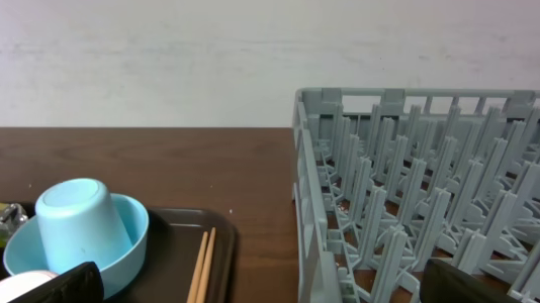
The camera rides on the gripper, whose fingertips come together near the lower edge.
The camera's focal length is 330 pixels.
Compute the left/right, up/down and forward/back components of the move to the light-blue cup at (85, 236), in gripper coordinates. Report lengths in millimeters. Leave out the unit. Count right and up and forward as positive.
(-138, -90, 147)

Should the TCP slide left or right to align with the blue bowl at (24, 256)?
left

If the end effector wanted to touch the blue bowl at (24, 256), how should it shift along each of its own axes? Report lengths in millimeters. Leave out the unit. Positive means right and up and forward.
(-201, -116, 154)

